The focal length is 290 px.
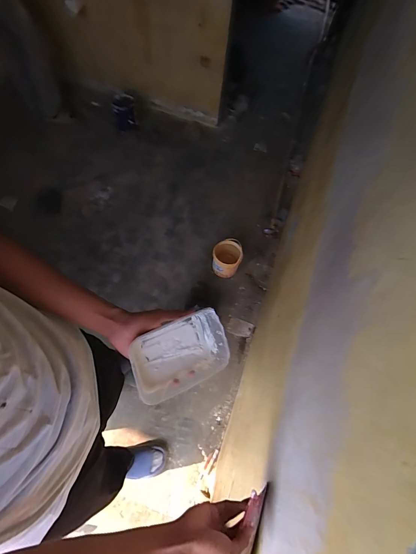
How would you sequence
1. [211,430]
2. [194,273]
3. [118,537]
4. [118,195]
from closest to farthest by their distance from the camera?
[118,537] < [211,430] < [194,273] < [118,195]

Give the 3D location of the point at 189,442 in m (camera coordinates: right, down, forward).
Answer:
(-0.079, 0.694, 1.227)

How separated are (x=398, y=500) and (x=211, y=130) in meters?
2.171

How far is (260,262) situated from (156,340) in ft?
4.009

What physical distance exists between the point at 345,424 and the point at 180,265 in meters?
1.280

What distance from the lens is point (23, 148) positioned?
174.8 centimetres

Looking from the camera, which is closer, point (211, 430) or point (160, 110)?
point (211, 430)

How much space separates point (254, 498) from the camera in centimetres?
48.4

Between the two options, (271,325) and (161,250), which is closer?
(271,325)

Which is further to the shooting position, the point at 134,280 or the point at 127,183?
the point at 127,183

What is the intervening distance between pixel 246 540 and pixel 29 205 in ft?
5.792

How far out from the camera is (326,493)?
1.127 ft

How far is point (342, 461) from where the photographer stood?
1.081ft

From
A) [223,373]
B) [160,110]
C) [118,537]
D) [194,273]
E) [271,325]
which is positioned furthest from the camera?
[160,110]

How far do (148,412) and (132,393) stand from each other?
0.109 metres

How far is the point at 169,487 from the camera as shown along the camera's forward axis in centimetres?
117.5

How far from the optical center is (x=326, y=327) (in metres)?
0.556

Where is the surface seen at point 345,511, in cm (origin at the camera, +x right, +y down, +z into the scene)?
(14.0, 24.0, 29.9)

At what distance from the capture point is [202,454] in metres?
1.210

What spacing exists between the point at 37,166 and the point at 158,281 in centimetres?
106.4

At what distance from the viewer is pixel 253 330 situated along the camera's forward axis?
1490 millimetres

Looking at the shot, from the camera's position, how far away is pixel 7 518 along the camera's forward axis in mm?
329

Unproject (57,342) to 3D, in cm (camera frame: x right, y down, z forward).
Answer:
(-21.2, 9.2, 41.3)
